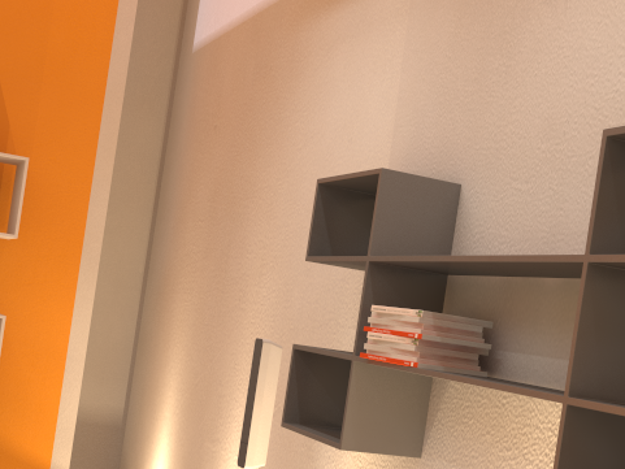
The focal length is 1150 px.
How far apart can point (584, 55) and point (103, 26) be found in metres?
3.95

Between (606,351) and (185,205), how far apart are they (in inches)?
161

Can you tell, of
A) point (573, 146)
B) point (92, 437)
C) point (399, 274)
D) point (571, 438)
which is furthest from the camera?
point (92, 437)

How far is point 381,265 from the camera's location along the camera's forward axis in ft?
10.5

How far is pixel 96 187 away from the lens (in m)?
6.26

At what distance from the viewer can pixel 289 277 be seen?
4484mm

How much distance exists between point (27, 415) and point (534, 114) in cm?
394

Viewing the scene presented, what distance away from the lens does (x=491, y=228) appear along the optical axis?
3.10 m

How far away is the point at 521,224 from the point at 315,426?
3.44 feet

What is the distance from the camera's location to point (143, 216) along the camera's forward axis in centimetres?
686

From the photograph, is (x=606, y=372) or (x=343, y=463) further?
(x=343, y=463)

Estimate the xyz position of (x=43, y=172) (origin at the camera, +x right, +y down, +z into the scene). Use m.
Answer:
(-1.42, -0.32, 6.16)

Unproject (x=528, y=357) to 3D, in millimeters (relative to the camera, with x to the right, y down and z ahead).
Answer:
(532, 304, 2817)

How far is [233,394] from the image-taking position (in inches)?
192

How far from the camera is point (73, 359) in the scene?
6187 millimetres

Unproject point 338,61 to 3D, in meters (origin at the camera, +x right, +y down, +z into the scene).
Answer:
(0.10, -0.64, 4.37)

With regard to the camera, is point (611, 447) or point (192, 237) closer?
point (611, 447)

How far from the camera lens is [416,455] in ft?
10.6

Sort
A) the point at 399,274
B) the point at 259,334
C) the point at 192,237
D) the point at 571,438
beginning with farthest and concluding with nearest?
the point at 192,237 > the point at 259,334 > the point at 399,274 > the point at 571,438

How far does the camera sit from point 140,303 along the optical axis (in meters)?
6.84

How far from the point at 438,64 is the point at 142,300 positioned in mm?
3668

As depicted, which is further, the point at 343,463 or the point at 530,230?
the point at 343,463

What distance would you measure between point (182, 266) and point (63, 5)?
60.2 inches
